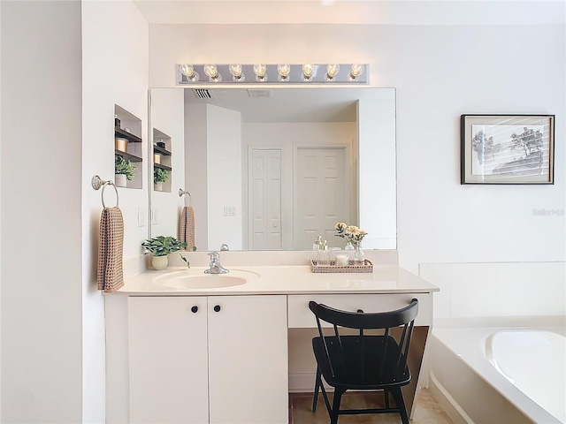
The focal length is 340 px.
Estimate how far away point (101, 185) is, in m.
1.461
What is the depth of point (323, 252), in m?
2.029
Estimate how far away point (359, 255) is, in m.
2.008
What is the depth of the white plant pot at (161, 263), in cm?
194.1
